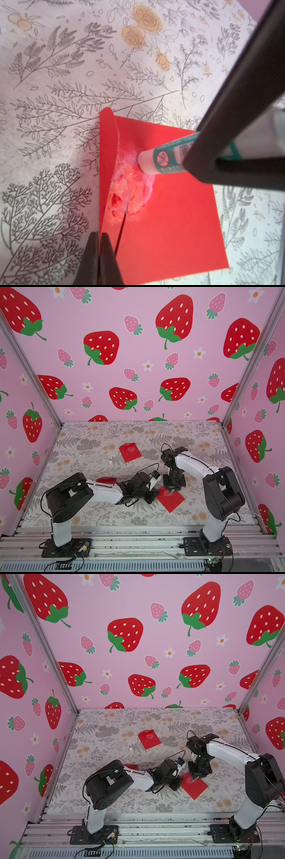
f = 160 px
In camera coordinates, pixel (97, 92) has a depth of 126 mm.
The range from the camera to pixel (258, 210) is 187 mm.
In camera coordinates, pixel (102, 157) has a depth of 107 mm.
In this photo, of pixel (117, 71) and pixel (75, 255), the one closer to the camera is pixel (75, 255).
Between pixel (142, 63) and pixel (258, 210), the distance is 177 mm.
